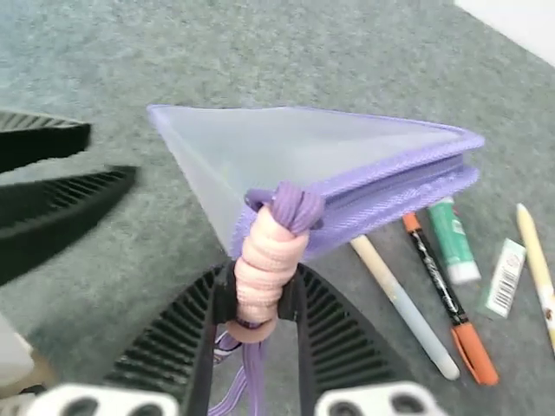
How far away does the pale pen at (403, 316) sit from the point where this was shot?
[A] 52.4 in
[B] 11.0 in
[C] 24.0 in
[B]

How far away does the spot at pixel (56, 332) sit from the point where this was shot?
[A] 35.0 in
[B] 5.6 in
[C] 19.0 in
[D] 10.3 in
[D]

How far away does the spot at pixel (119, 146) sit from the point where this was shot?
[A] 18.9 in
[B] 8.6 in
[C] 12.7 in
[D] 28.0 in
[C]

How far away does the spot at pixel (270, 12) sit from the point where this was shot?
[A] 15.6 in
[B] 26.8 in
[A]

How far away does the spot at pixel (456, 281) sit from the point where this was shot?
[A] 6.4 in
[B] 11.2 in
[B]

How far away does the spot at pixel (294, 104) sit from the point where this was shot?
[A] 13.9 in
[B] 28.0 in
[A]

